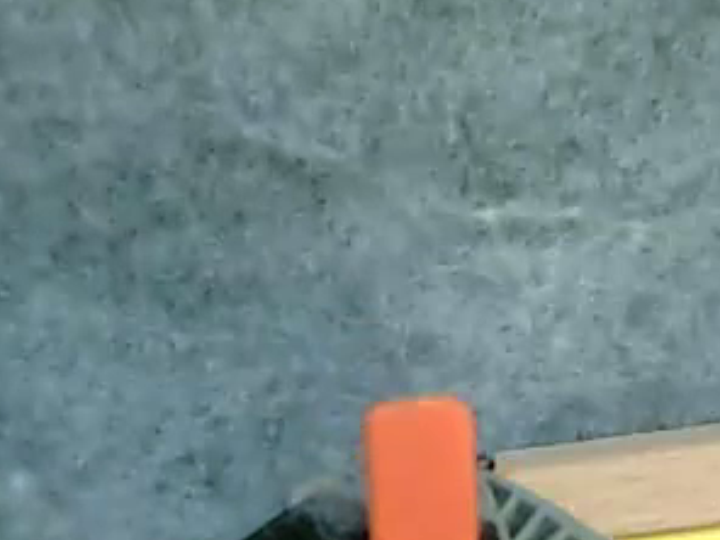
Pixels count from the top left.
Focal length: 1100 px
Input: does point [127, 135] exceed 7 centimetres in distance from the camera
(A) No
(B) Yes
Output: (B)
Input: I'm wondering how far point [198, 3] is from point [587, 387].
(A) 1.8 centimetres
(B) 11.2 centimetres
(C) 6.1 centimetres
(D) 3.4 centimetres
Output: (C)
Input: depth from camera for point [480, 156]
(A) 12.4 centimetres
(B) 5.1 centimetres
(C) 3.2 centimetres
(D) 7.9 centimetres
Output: (A)
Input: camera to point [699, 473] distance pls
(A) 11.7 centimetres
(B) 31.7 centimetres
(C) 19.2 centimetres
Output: (A)
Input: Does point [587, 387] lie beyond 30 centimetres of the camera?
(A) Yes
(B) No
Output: (B)
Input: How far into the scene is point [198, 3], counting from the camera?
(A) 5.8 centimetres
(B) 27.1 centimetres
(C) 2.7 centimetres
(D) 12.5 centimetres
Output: (D)
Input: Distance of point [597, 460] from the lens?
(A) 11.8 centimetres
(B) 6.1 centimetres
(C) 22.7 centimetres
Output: (A)
